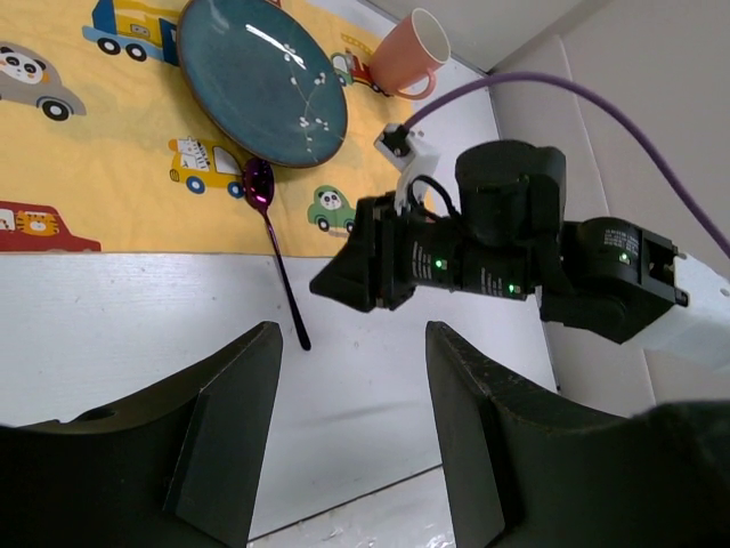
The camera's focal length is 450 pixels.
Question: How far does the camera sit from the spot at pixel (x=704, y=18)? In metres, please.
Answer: 0.726

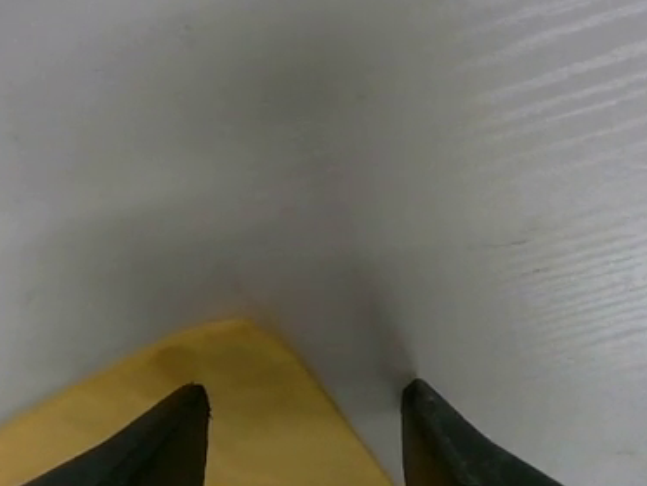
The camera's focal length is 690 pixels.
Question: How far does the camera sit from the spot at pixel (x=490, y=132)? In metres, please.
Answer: 0.125

